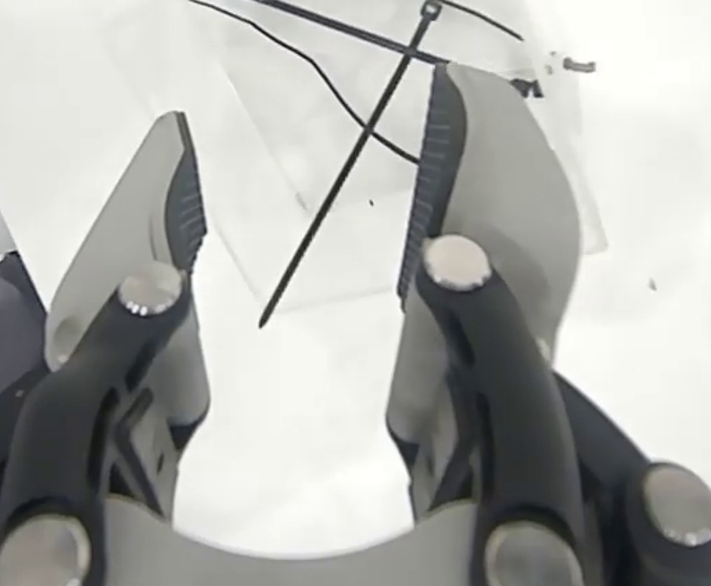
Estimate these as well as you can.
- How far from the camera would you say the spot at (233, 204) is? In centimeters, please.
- around 22.2 cm
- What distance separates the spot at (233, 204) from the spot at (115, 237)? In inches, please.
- around 4.9 in
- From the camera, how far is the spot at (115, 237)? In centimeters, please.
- around 9.9 cm
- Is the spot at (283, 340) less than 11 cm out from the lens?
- no
